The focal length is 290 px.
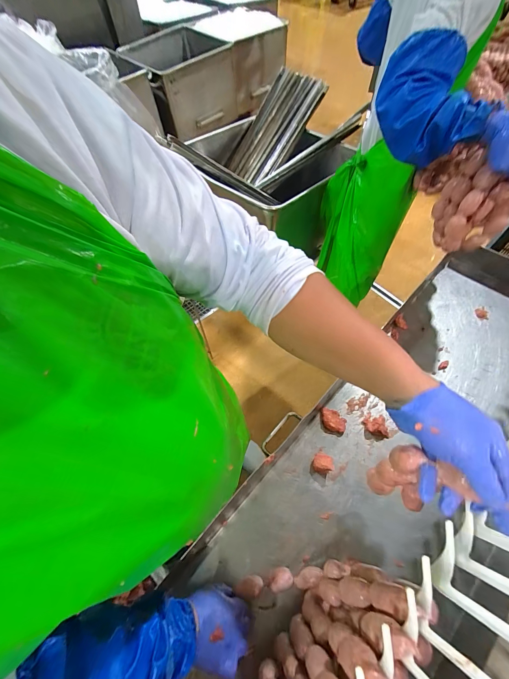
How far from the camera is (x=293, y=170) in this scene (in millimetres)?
1397

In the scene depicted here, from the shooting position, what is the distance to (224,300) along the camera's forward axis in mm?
322

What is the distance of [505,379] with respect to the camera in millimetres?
704

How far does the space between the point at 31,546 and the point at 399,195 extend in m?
1.129

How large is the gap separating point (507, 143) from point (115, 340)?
765 millimetres

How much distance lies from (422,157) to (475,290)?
0.439 m

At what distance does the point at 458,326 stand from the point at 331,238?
68.2 centimetres

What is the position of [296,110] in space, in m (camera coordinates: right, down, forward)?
(0.195, -1.070, 1.338)

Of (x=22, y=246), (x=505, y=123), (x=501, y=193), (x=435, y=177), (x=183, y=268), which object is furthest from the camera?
(x=435, y=177)

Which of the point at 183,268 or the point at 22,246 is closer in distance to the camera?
the point at 22,246

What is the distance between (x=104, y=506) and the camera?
0.662ft

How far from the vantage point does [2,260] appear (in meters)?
0.142

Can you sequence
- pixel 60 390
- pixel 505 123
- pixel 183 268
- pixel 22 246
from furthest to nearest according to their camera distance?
pixel 505 123
pixel 183 268
pixel 60 390
pixel 22 246

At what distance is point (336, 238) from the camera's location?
1274 millimetres

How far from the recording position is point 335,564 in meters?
0.438

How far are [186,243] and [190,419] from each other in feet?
0.540

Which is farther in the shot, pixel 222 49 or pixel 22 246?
pixel 222 49

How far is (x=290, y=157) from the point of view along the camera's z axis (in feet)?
4.564

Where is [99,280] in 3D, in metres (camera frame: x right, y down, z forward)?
(-0.095, -0.036, 0.175)

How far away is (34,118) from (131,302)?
0.109m

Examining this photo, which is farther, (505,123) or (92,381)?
(505,123)

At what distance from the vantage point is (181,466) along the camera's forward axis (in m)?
0.274

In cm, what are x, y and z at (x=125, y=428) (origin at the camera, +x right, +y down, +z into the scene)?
(-9.6, 6.6, 21.2)
